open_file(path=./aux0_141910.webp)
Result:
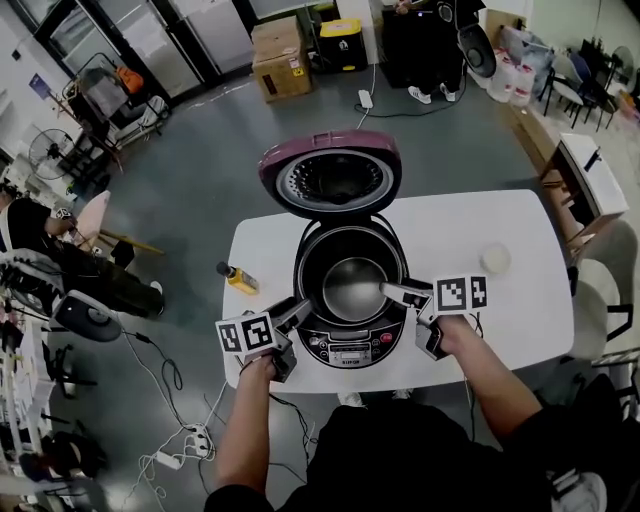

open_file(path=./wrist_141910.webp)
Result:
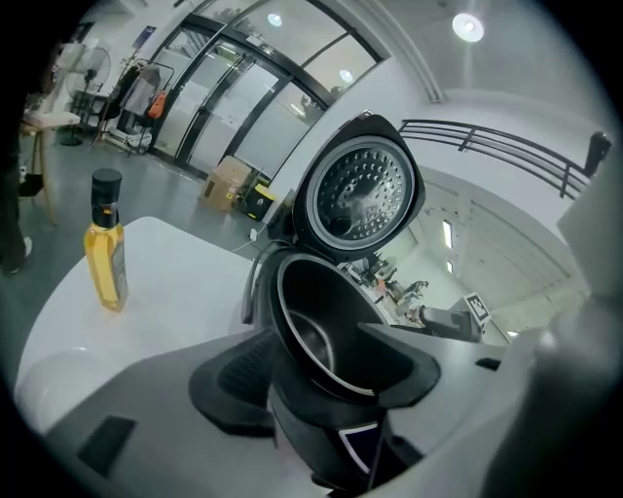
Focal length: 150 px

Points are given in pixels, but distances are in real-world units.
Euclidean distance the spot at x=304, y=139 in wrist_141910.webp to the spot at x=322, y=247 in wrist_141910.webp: 2.93 meters
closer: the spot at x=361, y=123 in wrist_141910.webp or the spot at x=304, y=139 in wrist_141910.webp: the spot at x=361, y=123 in wrist_141910.webp
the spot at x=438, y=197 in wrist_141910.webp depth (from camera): 2.31 meters
